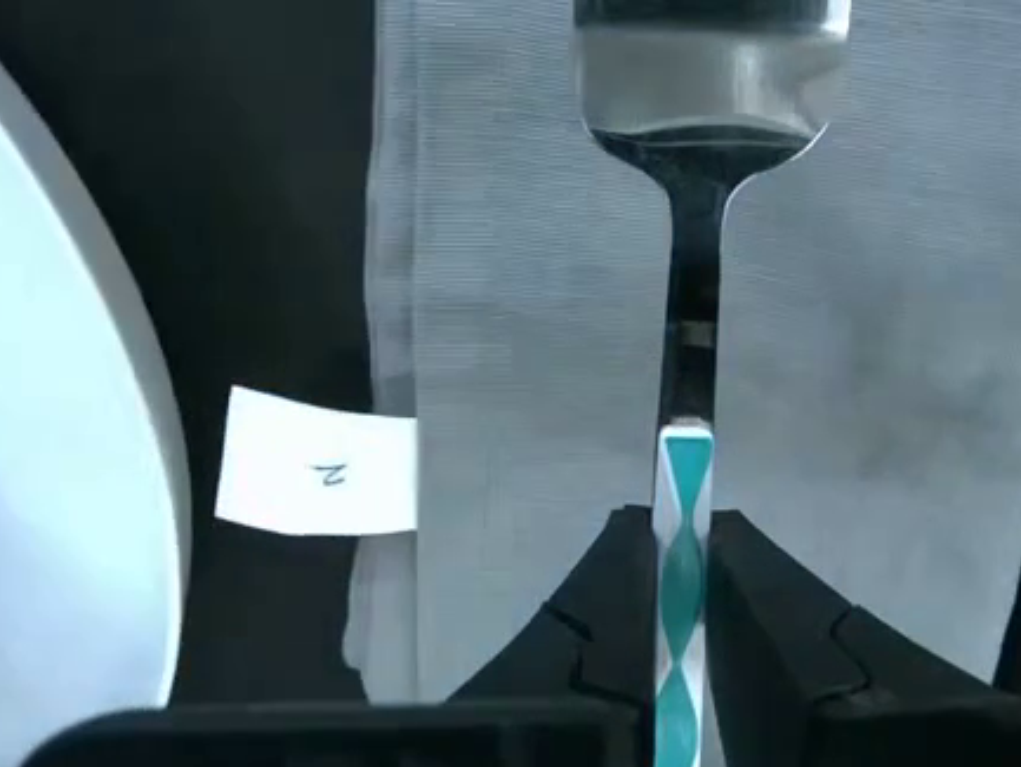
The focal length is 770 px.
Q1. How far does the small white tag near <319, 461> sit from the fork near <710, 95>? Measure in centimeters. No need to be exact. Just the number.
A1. 10

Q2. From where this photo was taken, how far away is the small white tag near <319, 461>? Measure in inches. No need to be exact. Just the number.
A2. 6

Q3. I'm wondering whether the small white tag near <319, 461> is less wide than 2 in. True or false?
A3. True

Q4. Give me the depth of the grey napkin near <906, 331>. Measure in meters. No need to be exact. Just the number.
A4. 0.14

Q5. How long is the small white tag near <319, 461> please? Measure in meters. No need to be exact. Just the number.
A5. 0.03

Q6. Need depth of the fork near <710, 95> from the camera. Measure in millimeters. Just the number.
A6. 82

